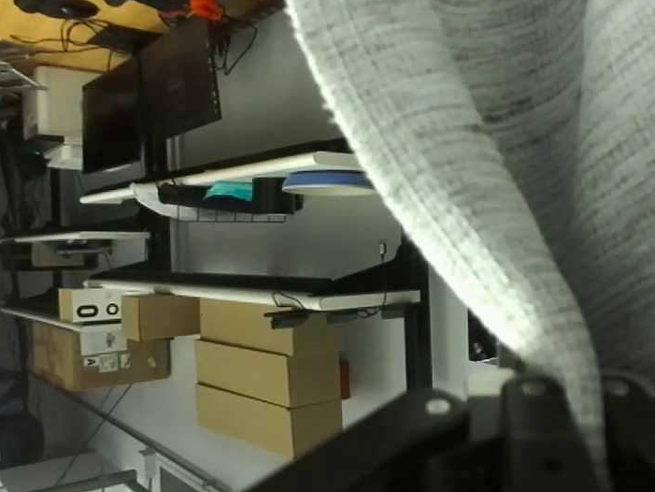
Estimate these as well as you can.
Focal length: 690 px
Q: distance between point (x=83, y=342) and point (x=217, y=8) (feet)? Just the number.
5.9

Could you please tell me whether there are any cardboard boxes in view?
Yes, there are several cardboard boxes in view.

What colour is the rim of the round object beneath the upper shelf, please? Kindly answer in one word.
Blue

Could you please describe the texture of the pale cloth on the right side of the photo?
The cloth has a woven texture with fine, slightly uneven threads.

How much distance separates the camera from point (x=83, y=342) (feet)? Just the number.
10.2

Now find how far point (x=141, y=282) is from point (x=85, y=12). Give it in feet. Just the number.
3.1

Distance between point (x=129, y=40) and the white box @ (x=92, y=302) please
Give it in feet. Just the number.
3.3

